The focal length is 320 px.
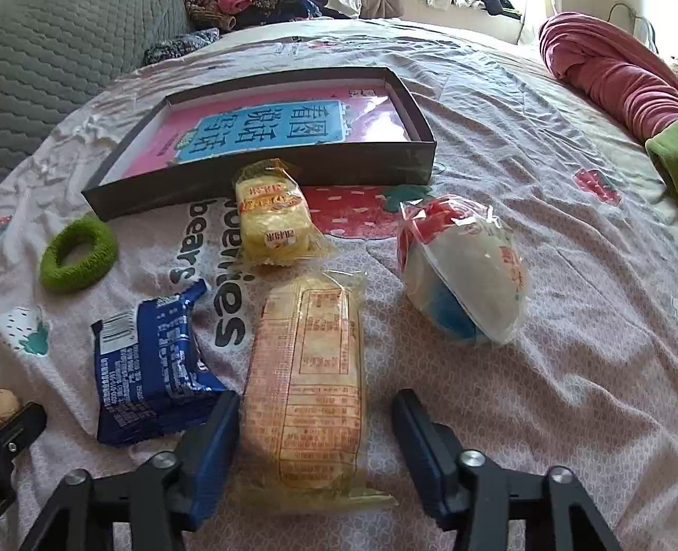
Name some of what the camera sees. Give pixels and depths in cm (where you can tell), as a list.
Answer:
- long clear biscuit packet (306, 382)
- yellow wafer packet (272, 215): 16.8 cm
- shallow dark box (270, 164): 20.3 cm
- blue snack packet (150, 360): 11.2 cm
- red blanket (608, 75)
- round white bun packet (463, 268): 10.3 cm

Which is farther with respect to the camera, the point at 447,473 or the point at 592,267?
the point at 592,267

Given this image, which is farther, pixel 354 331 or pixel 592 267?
pixel 592 267

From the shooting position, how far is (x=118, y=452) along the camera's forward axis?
0.328 ft

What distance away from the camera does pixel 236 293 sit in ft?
0.514

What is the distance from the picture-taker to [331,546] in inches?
3.26

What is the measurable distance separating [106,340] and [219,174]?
13.8cm

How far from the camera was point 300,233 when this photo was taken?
16.3 centimetres

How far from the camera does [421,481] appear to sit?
74 millimetres

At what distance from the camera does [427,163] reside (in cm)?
21.6

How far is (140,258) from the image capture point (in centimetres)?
18.5

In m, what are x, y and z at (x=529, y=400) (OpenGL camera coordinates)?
(0.083, -0.050, -0.113)

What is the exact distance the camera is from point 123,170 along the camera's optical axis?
0.813 ft

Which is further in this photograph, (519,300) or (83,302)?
(83,302)

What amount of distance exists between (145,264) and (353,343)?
0.491 feet

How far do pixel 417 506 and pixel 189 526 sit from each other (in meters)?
0.080

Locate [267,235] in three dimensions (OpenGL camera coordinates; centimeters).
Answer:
(-3.6, 2.1, -15.8)

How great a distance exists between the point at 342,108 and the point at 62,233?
28.4 cm
